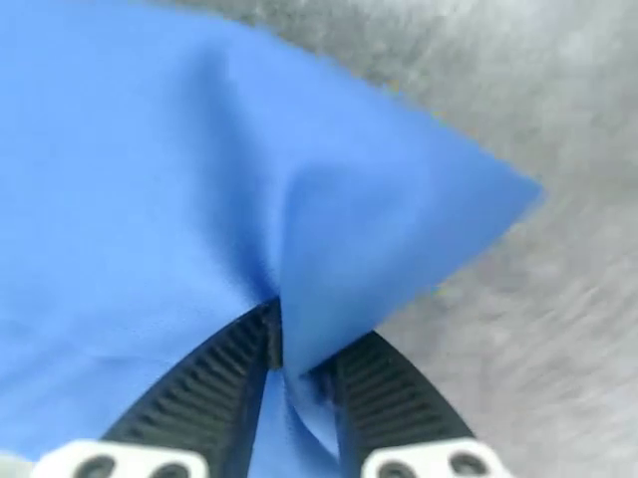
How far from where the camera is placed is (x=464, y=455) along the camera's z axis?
2.98 inches

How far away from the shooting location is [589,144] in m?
0.127

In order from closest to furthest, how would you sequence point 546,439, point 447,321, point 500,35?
point 500,35
point 447,321
point 546,439

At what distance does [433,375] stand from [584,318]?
0.054m

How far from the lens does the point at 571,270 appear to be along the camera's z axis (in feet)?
0.471

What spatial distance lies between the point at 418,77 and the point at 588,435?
151 millimetres

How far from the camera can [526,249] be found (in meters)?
0.140

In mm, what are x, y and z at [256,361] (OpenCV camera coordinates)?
(-17, 29, 107)

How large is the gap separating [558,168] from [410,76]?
51 mm

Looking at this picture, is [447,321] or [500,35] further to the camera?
[447,321]

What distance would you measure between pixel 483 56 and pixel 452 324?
8.4 cm

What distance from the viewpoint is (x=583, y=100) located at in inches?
4.80

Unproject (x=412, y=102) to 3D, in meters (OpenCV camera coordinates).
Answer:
(0.023, -0.037, 0.122)

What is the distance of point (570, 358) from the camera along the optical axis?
15.8 centimetres

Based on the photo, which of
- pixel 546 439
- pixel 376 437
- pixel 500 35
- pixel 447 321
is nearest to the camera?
pixel 376 437

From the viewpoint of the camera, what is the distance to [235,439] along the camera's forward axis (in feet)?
0.271

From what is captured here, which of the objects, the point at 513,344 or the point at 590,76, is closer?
the point at 590,76

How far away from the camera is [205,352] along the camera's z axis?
0.349ft

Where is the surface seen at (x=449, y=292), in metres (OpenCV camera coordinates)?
(0.039, 0.017, 0.145)

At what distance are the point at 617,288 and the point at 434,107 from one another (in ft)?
0.284

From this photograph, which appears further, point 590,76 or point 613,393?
point 613,393

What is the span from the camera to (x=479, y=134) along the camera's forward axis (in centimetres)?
12.6

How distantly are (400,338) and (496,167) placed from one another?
0.064m
